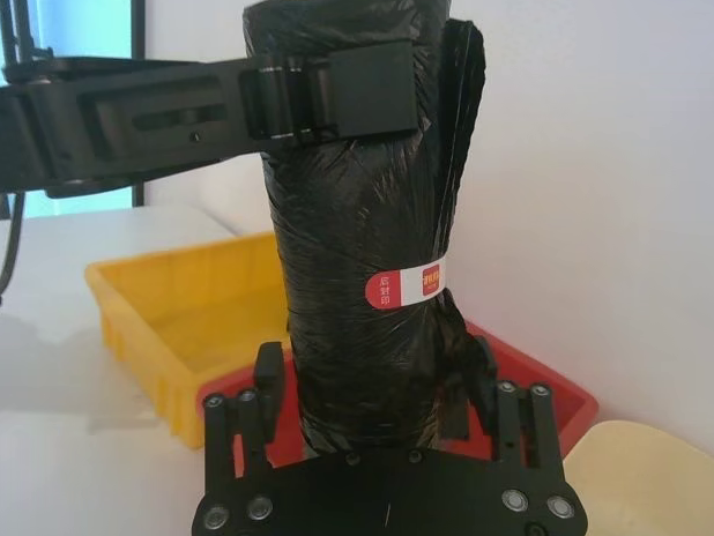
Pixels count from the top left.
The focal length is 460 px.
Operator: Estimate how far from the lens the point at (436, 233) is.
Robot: about 0.117 metres
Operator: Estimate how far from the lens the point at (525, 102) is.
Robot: about 0.332 metres
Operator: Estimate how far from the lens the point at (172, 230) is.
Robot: about 0.631 metres
